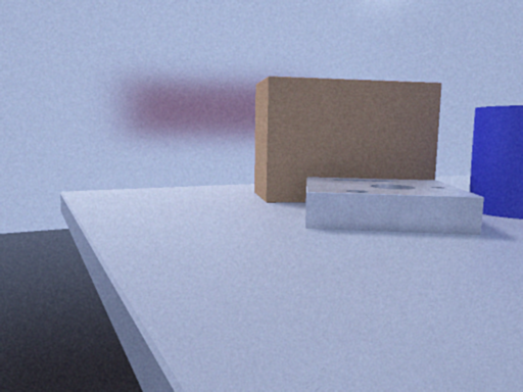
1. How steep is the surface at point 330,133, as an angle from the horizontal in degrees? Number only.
90
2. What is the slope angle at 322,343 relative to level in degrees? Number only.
0
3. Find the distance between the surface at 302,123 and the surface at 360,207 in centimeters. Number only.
18
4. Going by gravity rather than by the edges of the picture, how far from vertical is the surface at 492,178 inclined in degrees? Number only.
1
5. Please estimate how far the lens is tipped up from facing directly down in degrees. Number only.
82
